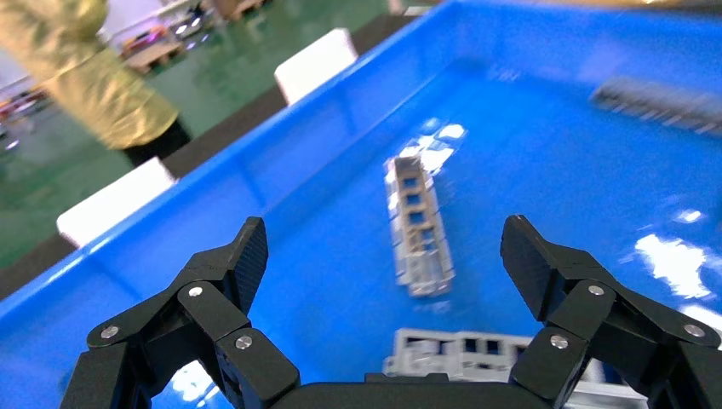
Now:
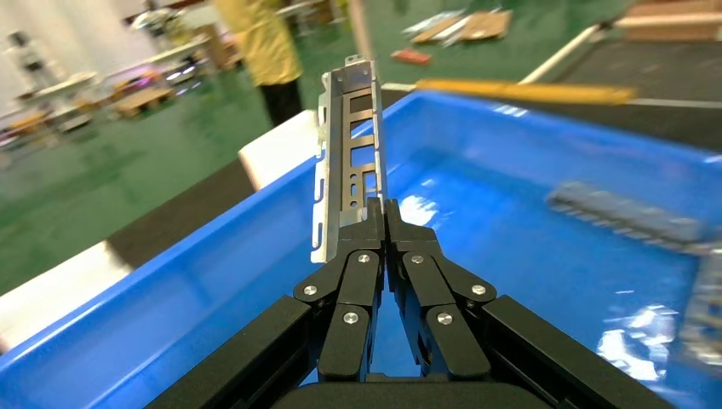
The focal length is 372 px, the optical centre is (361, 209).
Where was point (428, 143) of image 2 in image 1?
[462, 55]
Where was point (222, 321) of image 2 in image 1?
[274, 221]
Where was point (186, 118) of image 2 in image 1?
[199, 73]
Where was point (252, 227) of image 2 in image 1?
[297, 132]
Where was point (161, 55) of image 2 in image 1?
[167, 7]
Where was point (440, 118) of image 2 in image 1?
[475, 25]
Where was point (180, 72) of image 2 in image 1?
[188, 25]
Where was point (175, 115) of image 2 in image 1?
[187, 70]
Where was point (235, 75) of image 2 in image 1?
[244, 25]
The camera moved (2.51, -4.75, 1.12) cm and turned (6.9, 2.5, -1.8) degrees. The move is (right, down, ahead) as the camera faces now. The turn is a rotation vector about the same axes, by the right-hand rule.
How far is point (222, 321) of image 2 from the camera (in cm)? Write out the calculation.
In image 1: (274, 221)
Lens distortion: small
Corrected for the turn = (274, 221) rotated by (-6.9, -2.5, 1.8) degrees = (255, 264)
Disparity in y = 264 − 321 = -57 px
Pixels from centre = 264 − 209 = 55 px
Depth = (focal length × move down − pixels from centre × move ahead) ÷ disparity = (372 × (-4.75) − 55 × 1.12) ÷ (-57) = (-1767 − 61.6) ÷ (-57) = -1828.6 ÷ (-57) = 32.1 cm
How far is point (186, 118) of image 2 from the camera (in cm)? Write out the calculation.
In image 1: (199, 73)
Lens distortion: small
Corrected for the turn = (199, 73) rotated by (-6.9, -2.5, 1.8) degrees = (189, 115)
Disparity in x = 189 − 186 = 3 px, too small to triangulate
Depth ≈ 437.9 cm
